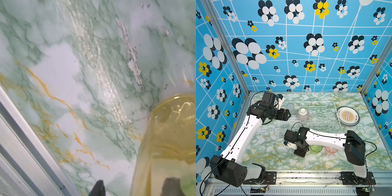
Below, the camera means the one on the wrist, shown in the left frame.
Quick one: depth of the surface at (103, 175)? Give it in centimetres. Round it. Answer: It's roughly 17 centimetres from the lens.
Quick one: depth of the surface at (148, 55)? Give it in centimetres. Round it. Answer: It's roughly 11 centimetres from the lens.
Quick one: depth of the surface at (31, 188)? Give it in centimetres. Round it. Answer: It's roughly 21 centimetres from the lens.
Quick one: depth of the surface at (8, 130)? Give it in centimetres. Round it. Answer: It's roughly 17 centimetres from the lens.
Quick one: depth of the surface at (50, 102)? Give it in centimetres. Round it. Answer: It's roughly 15 centimetres from the lens.
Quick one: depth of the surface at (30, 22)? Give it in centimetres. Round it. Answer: It's roughly 12 centimetres from the lens.
